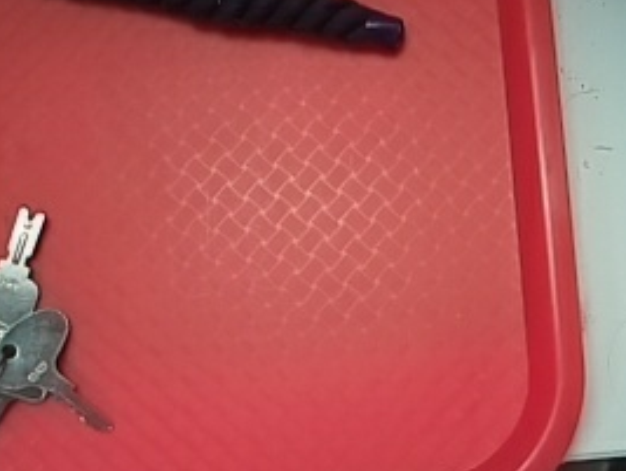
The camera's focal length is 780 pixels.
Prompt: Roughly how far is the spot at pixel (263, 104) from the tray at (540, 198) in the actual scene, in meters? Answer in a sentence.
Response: Measured point to point, the spot at pixel (263, 104) and the tray at (540, 198) are 0.124m apart.

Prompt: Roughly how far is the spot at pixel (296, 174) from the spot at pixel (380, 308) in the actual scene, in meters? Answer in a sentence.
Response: Measured point to point, the spot at pixel (296, 174) and the spot at pixel (380, 308) are 0.067m apart.

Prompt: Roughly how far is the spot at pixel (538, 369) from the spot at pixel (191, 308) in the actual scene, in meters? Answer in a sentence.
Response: Measured point to point, the spot at pixel (538, 369) and the spot at pixel (191, 308) are 0.146m apart.

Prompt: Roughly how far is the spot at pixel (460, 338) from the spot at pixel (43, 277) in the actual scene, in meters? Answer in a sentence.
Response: Measured point to point, the spot at pixel (460, 338) and the spot at pixel (43, 277) are 0.178m apart.

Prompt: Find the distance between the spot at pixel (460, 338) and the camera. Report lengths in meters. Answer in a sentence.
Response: From where the picture was taken, the spot at pixel (460, 338) is about 0.316m away.

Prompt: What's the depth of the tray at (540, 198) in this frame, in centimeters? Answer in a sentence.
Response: Looking through the camera, the tray at (540, 198) is about 31.4cm away.

